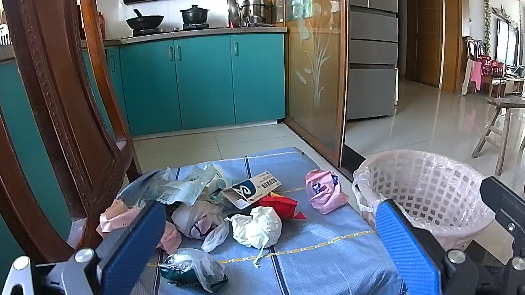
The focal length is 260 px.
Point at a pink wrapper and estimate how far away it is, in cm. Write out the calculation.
Position in the image: (323, 186)
Edges: (309, 197), (338, 181)
Apparent span = √((338 − 309)² + (197 − 181)²) = 33 px
True span ≈ 5.7 cm
Depth = focal length × true span ÷ apparent span = 260 × 5.7 ÷ 33 = 44.9 cm
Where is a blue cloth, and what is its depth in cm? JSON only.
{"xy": [330, 279], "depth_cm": 28.7}
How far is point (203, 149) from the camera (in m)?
1.721
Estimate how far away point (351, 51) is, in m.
1.988
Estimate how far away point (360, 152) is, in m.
1.655
